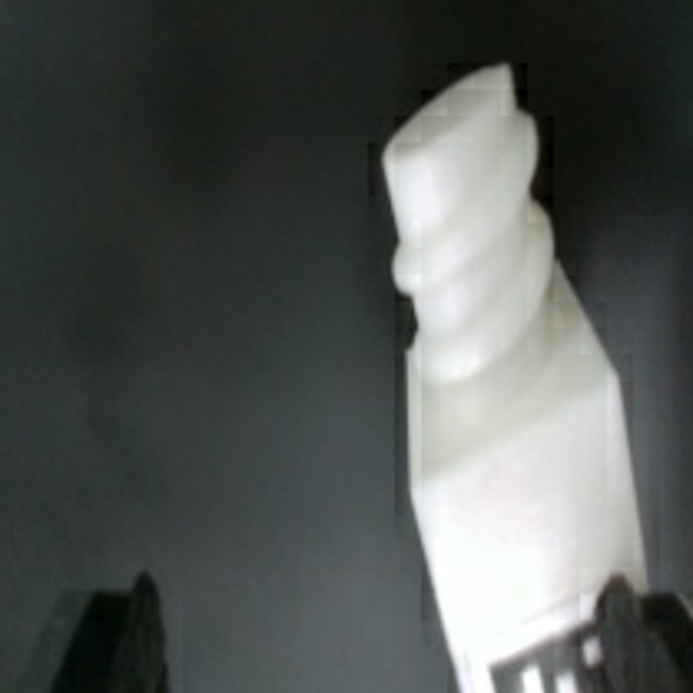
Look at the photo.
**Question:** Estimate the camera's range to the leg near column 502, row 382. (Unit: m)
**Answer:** 0.078 m

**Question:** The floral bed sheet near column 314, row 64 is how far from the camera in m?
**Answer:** No floral bed sheet in view

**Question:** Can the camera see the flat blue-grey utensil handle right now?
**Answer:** No

